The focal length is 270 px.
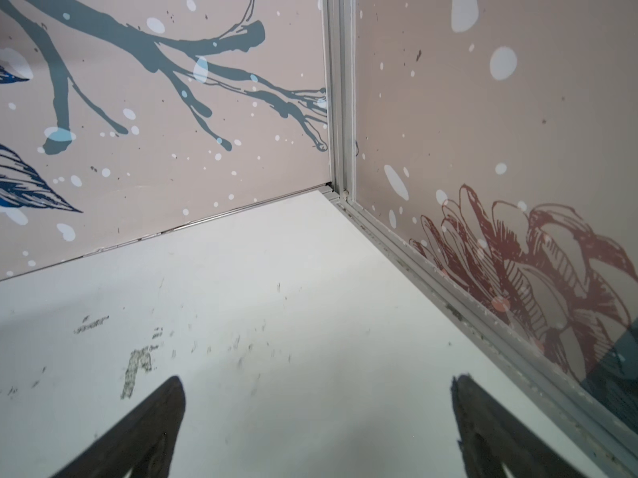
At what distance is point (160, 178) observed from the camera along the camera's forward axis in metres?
0.427

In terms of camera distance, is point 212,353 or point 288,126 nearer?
point 212,353

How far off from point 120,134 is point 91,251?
0.181m

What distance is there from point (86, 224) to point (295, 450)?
0.436 m

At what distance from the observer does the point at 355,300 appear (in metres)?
0.290

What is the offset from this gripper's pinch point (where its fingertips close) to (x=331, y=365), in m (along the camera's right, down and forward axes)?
(0.010, 0.053, 0.140)

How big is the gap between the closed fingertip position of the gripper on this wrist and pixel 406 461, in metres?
0.136

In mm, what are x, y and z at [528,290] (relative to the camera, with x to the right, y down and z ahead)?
(210, 48, 270)

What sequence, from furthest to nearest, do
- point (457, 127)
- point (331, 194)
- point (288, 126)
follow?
1. point (331, 194)
2. point (288, 126)
3. point (457, 127)

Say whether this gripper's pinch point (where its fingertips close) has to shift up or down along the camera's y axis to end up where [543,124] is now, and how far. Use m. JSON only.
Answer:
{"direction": "up", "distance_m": 0.134}

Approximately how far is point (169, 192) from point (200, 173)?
0.189ft

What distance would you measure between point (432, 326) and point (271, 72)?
0.405m

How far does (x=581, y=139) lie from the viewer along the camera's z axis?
0.635 feet

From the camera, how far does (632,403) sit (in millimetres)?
218

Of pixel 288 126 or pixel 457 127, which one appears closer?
pixel 457 127

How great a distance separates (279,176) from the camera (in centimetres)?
50.6

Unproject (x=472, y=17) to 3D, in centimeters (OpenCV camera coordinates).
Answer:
(13.6, -18.3, 23.5)

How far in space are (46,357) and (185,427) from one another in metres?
0.177

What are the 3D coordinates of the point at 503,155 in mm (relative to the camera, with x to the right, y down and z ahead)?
(172, -73, 249)

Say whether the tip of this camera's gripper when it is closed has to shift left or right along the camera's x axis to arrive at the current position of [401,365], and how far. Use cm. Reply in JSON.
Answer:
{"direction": "right", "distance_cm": 7.0}

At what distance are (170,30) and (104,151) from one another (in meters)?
0.182

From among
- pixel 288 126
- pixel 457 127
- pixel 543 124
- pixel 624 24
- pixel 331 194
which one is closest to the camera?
pixel 624 24

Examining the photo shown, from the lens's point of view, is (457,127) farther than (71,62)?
No

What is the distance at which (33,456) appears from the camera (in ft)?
0.650

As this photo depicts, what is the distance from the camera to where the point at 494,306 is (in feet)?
1.031

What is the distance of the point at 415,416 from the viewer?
200 mm

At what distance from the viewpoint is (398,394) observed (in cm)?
21.3
